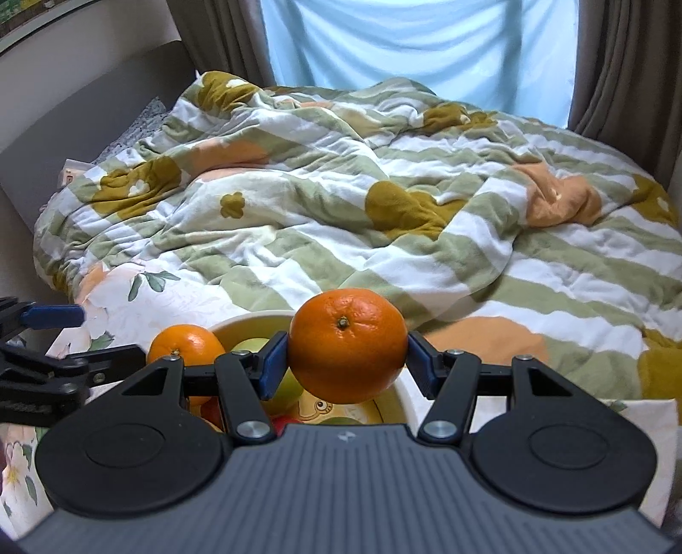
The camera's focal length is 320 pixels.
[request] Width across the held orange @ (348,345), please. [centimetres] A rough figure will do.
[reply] roughly 5 cm
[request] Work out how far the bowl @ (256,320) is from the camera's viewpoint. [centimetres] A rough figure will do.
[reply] roughly 23 cm
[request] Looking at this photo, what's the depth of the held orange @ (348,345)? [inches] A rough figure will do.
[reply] roughly 4 in
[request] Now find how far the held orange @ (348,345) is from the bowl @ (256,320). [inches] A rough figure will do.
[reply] roughly 5 in
